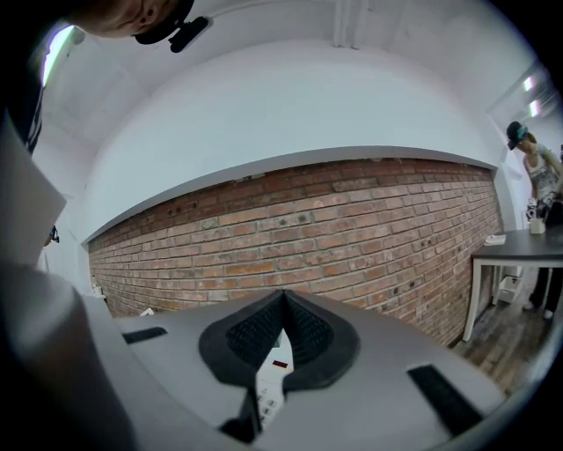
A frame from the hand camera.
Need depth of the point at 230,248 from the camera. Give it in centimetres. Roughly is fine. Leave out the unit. 59
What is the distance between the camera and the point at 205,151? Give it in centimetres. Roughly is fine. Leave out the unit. 51
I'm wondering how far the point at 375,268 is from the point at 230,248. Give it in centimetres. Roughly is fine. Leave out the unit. 66
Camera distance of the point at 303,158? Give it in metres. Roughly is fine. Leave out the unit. 0.51
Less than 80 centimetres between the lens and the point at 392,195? yes
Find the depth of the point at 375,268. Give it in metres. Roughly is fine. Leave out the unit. 0.51
